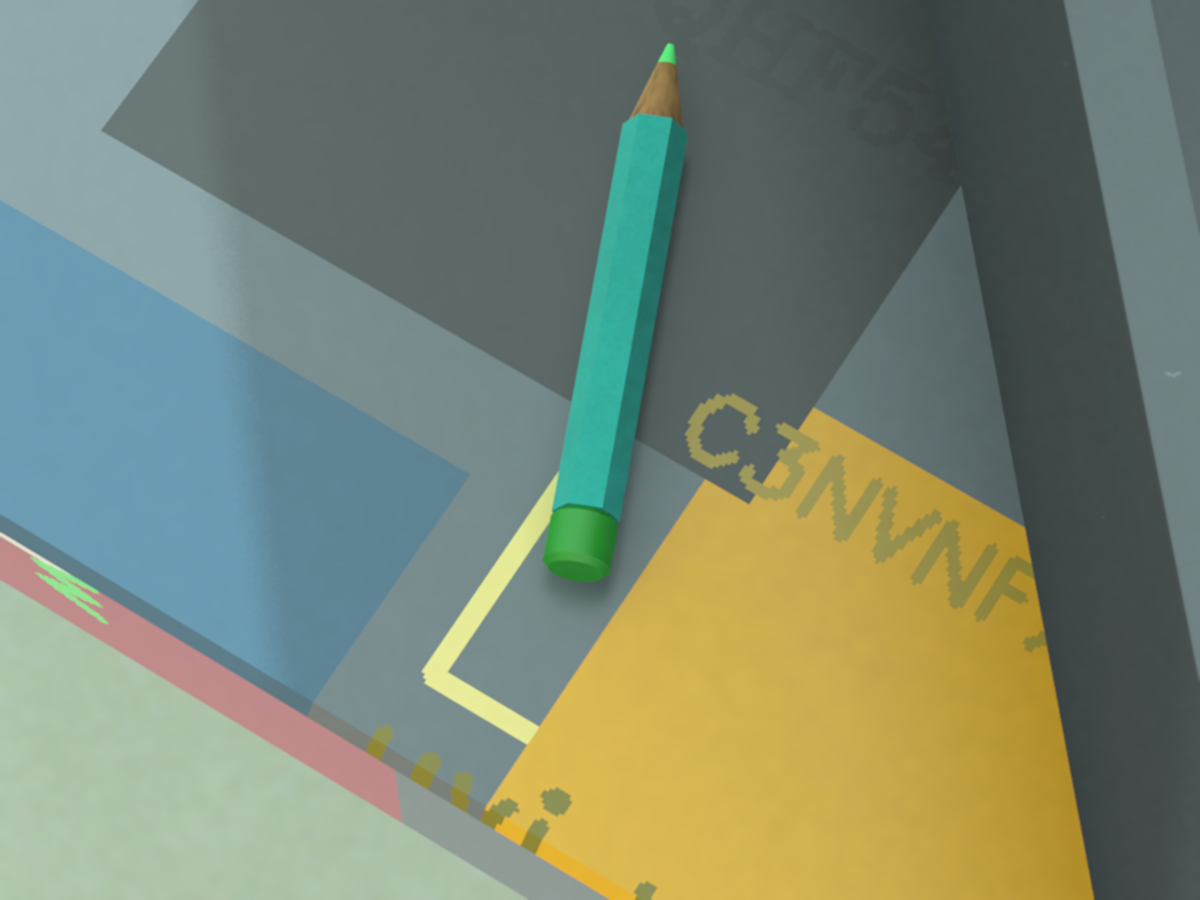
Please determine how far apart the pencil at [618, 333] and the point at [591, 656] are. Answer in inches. 2.0 inches.
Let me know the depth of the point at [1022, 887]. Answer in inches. 26.6 inches.
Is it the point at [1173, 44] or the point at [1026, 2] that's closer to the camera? The point at [1026, 2].
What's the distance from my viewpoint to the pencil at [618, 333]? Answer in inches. 27.5 inches.
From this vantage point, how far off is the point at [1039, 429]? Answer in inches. 26.3 inches.
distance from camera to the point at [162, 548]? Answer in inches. 27.4 inches.
